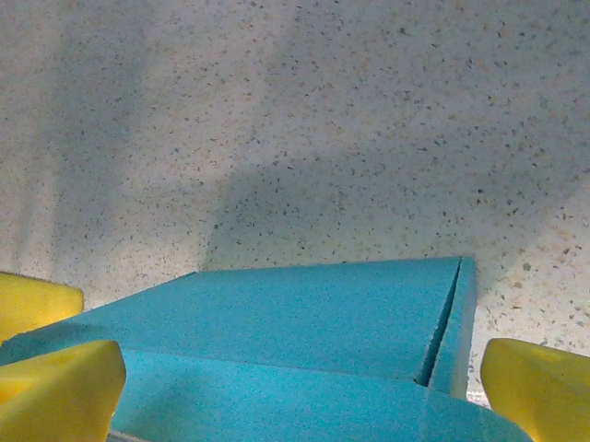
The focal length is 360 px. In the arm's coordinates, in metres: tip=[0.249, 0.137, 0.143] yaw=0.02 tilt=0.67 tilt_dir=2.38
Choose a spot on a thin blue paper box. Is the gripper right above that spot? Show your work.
Thin blue paper box: pixel (373, 335)
Where the gripper would land: (342, 330)
Gap right in the image ≈ 0.010 m
Gap up in the image ≈ -0.001 m
Image right, in the arm's axes = (cos(yaw), sin(yaw)) = (cos(0.02), sin(0.02)) = (1.000, 0.020)
Image up, in the arm's axes = (-sin(yaw), cos(yaw)) = (-0.020, 1.000)
Move = gap right · image right + gap up · image up = 0.010 · (1.000, 0.020) + (-0.001) · (-0.020, 1.000) = (0.010, -0.001) m
Target = tip + move = (0.249, 0.137) + (0.010, -0.001) = (0.259, 0.136) m
Distance to move = √(0.010² + (-0.001)²) = 0.010 m
Lined up (within 0.02 m)? 0.010 < 0.02, so yes
